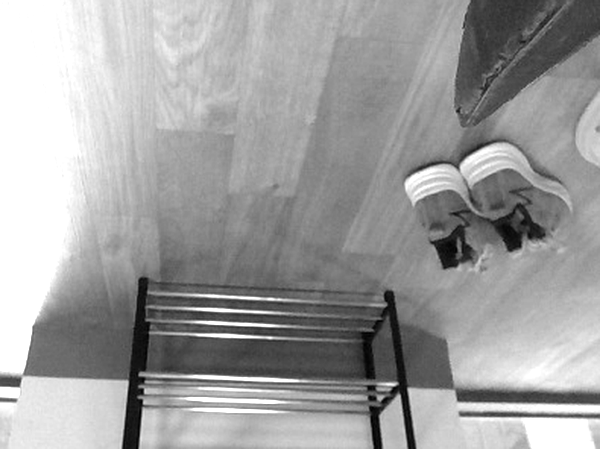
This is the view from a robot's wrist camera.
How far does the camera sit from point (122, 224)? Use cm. 102.5
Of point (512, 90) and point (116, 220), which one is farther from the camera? point (116, 220)
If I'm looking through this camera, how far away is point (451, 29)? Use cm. 73.1
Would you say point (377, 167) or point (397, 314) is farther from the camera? point (397, 314)
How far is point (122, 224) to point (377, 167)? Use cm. 44.1
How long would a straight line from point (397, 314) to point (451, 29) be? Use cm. 77.8
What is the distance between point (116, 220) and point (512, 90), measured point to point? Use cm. 99.4
